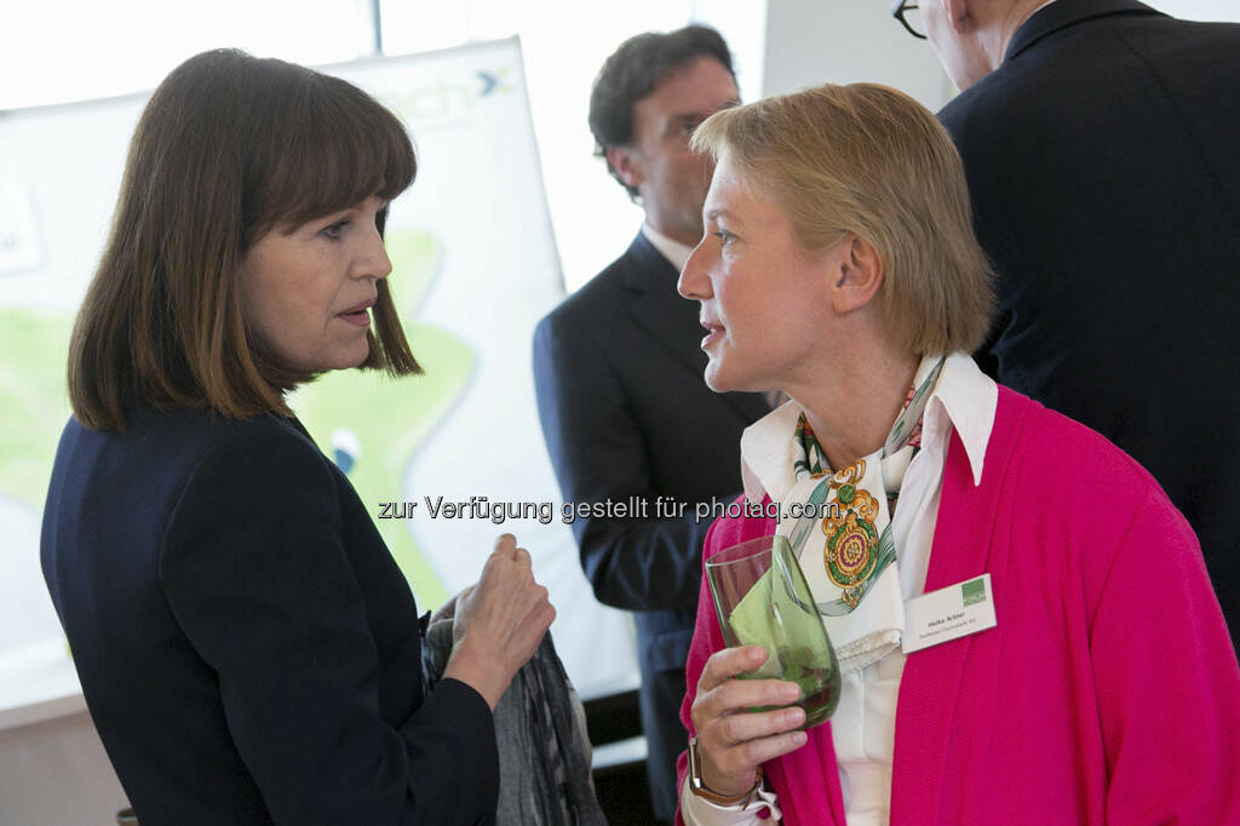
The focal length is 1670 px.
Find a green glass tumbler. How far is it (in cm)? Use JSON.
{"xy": [775, 620], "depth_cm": 110.6}
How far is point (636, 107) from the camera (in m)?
1.91
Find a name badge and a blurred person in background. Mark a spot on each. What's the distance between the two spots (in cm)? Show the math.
Name badge: pixel (948, 614), depth ≈ 116.0 cm
Blurred person in background: pixel (644, 373), depth ≈ 182.1 cm
Gap across the image ≈ 27.2 cm
Depth gap = 182.1 - 116.0 = 66.1 cm
Distance = √(gap across the image² + depth gap²) = √(27.2² + 66.1²) = 71.5 cm
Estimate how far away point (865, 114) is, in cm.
125.3
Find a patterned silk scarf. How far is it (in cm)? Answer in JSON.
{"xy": [856, 532], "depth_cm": 123.2}
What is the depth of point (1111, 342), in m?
1.34
